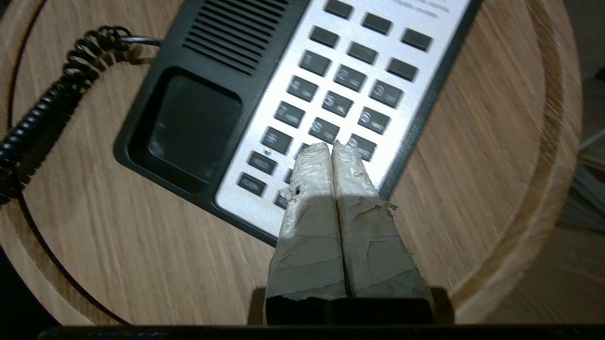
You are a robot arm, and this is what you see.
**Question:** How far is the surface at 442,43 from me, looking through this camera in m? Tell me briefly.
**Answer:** Estimated at 0.15 m.

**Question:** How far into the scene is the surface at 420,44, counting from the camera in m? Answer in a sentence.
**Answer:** The depth is 0.15 m.

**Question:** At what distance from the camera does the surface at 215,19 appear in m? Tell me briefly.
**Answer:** 0.17 m.

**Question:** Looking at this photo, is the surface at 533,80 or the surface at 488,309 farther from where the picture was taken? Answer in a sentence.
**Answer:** The surface at 533,80 is the farther one.

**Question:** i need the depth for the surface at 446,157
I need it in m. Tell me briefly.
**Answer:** 0.19 m from the camera.

